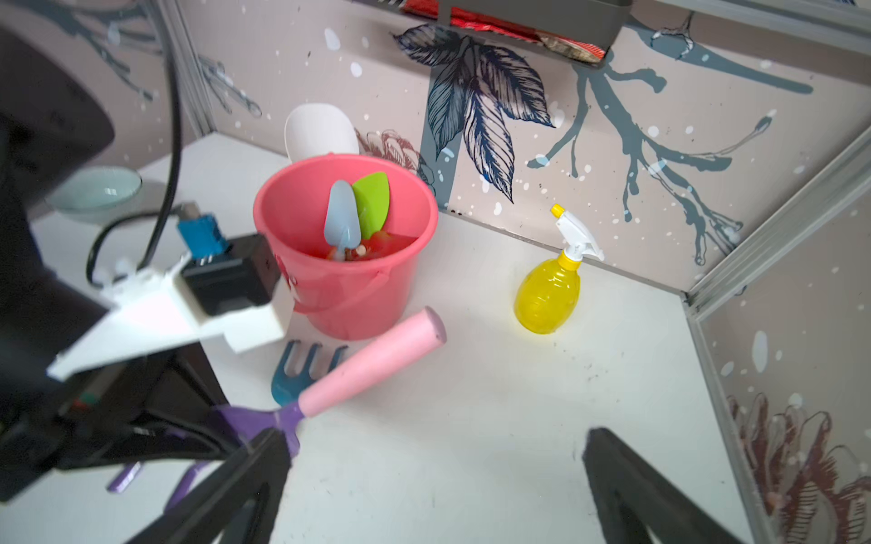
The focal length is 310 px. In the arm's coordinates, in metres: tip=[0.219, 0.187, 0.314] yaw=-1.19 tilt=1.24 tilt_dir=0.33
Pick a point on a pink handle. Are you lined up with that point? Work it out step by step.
Pink handle: at (418, 335)
Going straight down, the gripper lands at: (387, 542)
Offset right in the image ≈ -0.003 m
Offset up in the image ≈ 0.070 m
Image right, in the arm's axes = (cos(yaw), sin(yaw)) = (cos(-1.19), sin(-1.19)) = (0.372, -0.928)
Image up, in the arm's axes = (-sin(yaw), cos(yaw)) = (0.928, 0.372)
Move = offset right × image right + offset up × image up = -0.003 × (0.372, -0.928) + 0.070 × (0.928, 0.372) = (0.064, 0.029) m
New position = tip + move = (0.219, 0.187) + (0.064, 0.029) = (0.283, 0.216) m
Length of the move = √(0.064² + 0.029²) = 0.070 m
Lined up (within 0.02 m)? 0.070 ≥ 0.02, so no
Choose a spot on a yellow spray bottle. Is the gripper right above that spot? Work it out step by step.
Yellow spray bottle: at (549, 291)
Going straight down, the gripper lands at: (387, 542)
Offset right in the image ≈ 0.200 m
Offset up in the image ≈ 0.267 m
Image right, in the arm's axes = (cos(yaw), sin(yaw)) = (cos(-1.19), sin(-1.19)) = (0.372, -0.928)
Image up, in the arm's axes = (-sin(yaw), cos(yaw)) = (0.928, 0.372)
Move = offset right × image right + offset up × image up = 0.200 × (0.372, -0.928) + 0.267 × (0.928, 0.372) = (0.322, -0.086) m
New position = tip + move = (0.219, 0.187) + (0.322, -0.086) = (0.541, 0.101) m
Length of the move = √(0.322² + (-0.086)²) = 0.333 m
Lined up (within 0.02 m)? 0.333 ≥ 0.02, so no
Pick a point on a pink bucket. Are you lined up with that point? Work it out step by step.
Pink bucket: at (352, 297)
Going straight down, the gripper lands at: (387, 542)
Offset right in the image ≈ -0.066 m
Offset up in the image ≈ 0.173 m
Image right, in the arm's axes = (cos(yaw), sin(yaw)) = (cos(-1.19), sin(-1.19)) = (0.372, -0.928)
Image up, in the arm's axes = (-sin(yaw), cos(yaw)) = (0.928, 0.372)
Move = offset right × image right + offset up × image up = -0.066 × (0.372, -0.928) + 0.173 × (0.928, 0.372) = (0.136, 0.126) m
New position = tip + move = (0.219, 0.187) + (0.136, 0.126) = (0.355, 0.313) m
Length of the move = √(0.136² + 0.126²) = 0.185 m
Lined up (within 0.02 m)? 0.185 ≥ 0.02, so no
